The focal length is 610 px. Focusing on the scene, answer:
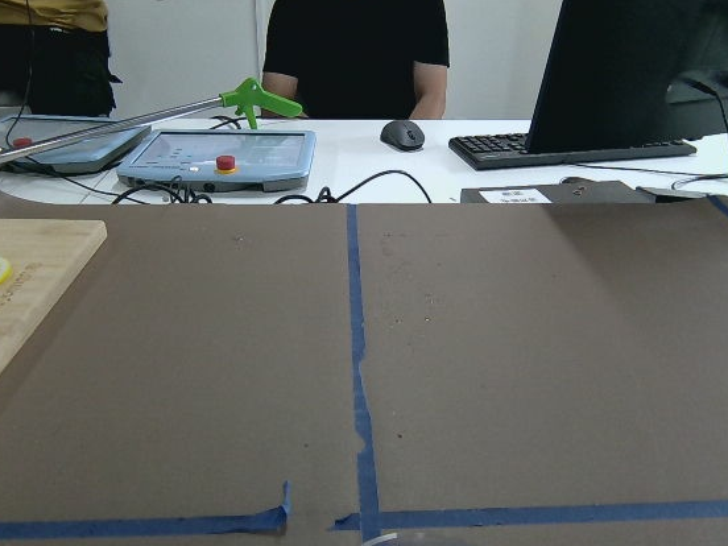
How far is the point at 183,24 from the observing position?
7.607 ft

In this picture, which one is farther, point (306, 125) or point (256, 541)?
point (306, 125)

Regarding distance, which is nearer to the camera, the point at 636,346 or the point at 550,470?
the point at 550,470

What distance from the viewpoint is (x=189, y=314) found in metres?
0.467

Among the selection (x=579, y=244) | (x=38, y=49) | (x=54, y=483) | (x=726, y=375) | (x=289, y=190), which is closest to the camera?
(x=54, y=483)

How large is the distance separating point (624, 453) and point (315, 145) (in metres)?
0.896

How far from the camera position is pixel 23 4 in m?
1.463

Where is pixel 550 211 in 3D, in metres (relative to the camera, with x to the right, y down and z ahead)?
(0.200, -0.066, 0.651)

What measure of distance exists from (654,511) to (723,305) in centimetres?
24.6

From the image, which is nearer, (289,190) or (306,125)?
(289,190)

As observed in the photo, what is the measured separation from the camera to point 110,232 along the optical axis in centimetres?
58.3

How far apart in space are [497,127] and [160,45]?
163.3 cm

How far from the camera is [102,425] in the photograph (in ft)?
1.194

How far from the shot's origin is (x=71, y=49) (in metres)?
1.454

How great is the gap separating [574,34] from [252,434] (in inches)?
20.53

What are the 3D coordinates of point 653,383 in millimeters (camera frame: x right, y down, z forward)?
(194, 74, 410)

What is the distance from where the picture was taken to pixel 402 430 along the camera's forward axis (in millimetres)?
366

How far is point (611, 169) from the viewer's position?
42.05 inches

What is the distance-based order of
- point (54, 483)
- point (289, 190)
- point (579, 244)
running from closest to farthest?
point (54, 483) → point (579, 244) → point (289, 190)

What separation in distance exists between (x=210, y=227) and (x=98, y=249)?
0.104m

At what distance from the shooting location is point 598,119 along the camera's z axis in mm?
707

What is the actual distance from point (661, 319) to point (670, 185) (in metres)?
0.621

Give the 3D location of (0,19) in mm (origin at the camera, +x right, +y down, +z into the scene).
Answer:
(-888, -621, 1470)
